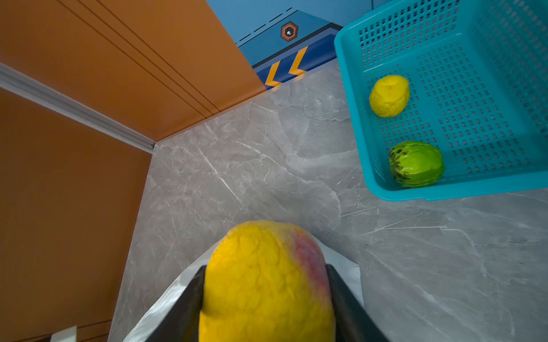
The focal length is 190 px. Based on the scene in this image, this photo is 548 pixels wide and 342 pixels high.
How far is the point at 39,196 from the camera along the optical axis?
57.1cm

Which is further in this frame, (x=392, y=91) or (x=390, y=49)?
(x=390, y=49)

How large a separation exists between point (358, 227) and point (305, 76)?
40.8cm

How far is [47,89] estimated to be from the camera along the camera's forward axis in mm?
621

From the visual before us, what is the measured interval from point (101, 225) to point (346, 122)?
0.85 metres

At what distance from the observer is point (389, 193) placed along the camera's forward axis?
260mm

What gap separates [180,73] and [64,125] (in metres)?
0.45

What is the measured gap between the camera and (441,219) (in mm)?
306

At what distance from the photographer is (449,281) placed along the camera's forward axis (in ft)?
0.91

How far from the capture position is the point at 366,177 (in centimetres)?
28.3

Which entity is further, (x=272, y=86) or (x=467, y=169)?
(x=272, y=86)

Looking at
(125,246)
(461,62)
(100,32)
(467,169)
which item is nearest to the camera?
(467,169)

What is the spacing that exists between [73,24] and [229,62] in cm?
37.2

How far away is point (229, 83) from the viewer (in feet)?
2.04

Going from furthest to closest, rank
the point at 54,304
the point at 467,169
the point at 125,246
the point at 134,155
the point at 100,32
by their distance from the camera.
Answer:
the point at 134,155, the point at 125,246, the point at 54,304, the point at 100,32, the point at 467,169

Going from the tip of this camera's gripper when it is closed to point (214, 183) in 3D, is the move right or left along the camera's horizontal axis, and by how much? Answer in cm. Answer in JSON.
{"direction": "left", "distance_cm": 16.3}

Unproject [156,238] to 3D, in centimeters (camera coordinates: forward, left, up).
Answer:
(63.5, 36.6, -22.7)

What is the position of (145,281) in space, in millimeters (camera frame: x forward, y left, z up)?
(592, 377, -336)

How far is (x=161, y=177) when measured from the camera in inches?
29.47

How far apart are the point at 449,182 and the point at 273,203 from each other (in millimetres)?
327

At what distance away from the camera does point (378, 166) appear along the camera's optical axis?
33.3cm

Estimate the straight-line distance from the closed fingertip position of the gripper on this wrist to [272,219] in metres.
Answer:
0.36

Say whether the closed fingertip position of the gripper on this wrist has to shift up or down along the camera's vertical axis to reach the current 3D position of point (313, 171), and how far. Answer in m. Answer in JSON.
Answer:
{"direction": "up", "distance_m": 0.037}

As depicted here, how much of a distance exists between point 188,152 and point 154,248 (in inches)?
12.69

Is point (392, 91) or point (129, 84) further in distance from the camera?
point (129, 84)

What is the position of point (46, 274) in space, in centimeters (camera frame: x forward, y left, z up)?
(54.9, 63.2, -29.2)

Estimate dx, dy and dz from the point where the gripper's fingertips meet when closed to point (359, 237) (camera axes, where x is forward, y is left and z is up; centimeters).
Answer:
(25.8, -17.0, -7.4)
